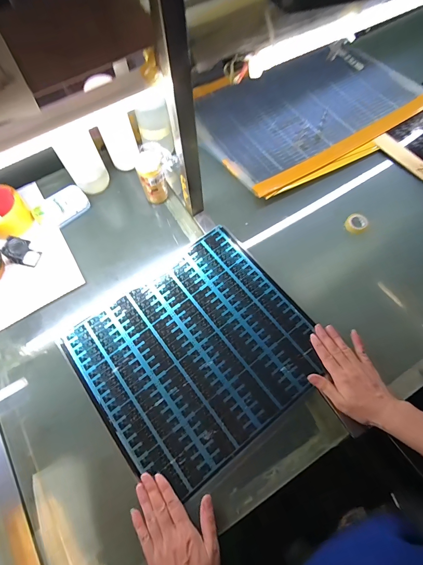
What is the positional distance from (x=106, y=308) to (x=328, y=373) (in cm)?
41.4

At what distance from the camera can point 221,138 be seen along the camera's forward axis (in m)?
0.739

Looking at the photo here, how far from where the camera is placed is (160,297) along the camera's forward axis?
0.572m

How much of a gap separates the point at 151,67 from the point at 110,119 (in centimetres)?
26.3

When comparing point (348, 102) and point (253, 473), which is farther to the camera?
point (348, 102)

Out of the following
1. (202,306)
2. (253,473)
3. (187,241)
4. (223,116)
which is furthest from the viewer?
(223,116)

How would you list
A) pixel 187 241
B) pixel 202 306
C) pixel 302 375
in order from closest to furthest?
pixel 302 375, pixel 202 306, pixel 187 241

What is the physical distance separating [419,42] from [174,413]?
1.498 m

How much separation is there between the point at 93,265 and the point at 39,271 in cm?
10.9

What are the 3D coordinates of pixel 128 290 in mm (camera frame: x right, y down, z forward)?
(-162, 15, 582)

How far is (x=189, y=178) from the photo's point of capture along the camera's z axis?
54.5 centimetres

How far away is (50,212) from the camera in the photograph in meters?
0.636

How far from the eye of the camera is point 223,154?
709mm

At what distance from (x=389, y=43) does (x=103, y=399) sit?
62.50 inches

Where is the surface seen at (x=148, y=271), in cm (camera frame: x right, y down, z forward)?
(-12.5, -2.2, 60.1)

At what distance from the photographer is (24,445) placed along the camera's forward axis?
490mm

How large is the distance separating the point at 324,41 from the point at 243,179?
26.8cm

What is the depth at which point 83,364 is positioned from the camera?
0.528 meters

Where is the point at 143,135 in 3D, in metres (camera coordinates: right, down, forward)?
(-0.153, -0.330, 0.671)

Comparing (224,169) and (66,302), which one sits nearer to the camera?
(66,302)

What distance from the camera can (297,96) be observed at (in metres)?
0.800

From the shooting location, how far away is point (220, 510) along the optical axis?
0.440 meters

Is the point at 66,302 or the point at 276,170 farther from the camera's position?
the point at 276,170
